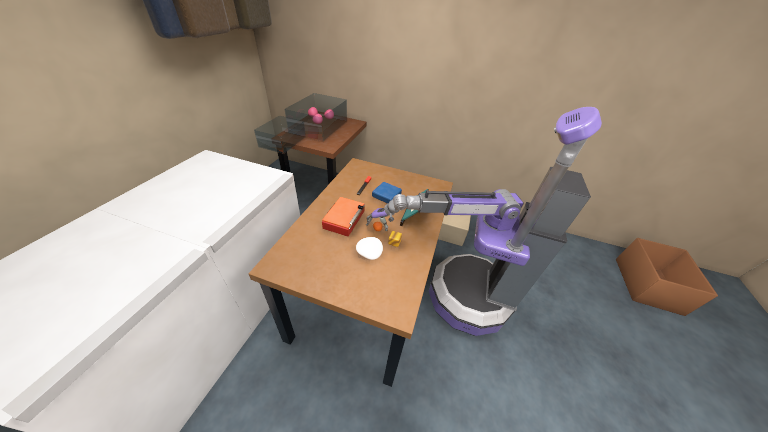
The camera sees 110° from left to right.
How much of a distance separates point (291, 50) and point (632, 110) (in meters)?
2.912

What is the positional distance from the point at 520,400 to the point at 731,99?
242.7cm

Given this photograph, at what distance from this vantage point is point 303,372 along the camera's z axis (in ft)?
5.422

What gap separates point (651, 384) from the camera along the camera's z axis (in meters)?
1.750

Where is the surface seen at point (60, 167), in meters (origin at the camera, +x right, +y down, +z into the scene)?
(-1.890, -0.283, 1.574)

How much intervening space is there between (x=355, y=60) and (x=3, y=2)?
1966mm

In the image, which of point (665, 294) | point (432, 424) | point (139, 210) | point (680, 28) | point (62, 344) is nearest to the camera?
point (62, 344)

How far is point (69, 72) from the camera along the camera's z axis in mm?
1505

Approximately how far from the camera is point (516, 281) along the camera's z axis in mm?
1643

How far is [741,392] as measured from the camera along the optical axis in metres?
1.754

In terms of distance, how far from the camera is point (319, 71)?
8.582 feet

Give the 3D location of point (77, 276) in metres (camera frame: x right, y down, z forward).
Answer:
(-1.241, 0.245, 1.091)

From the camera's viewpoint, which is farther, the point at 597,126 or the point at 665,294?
the point at 665,294

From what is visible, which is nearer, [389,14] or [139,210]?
[139,210]

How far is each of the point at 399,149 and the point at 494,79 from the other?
1069 mm

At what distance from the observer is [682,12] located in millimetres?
1645

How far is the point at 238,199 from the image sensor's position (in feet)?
4.982

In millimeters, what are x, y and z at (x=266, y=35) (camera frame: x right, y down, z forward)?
(-1121, -1722, 2570)

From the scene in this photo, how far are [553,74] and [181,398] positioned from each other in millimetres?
3113

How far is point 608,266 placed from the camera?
8.183ft

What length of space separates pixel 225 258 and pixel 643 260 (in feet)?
10.110

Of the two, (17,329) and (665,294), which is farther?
(665,294)

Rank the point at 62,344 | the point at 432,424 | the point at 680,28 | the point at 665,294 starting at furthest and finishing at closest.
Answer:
1. the point at 665,294
2. the point at 680,28
3. the point at 432,424
4. the point at 62,344
